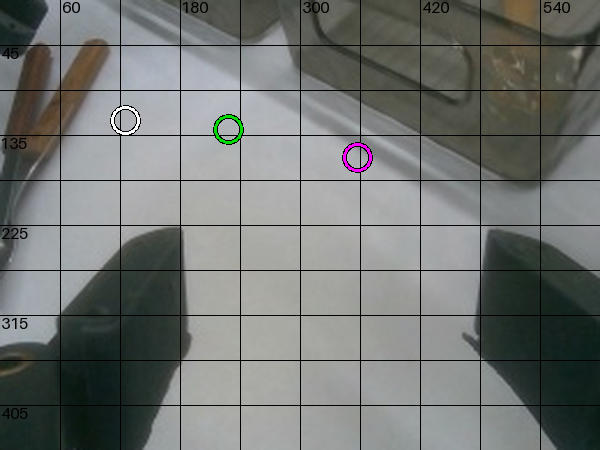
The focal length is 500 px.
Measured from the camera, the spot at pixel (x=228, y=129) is 268 mm away.
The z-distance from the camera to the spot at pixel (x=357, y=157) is 241 mm.
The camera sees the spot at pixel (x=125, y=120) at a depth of 290 mm.
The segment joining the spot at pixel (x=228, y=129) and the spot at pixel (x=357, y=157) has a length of 74 mm.
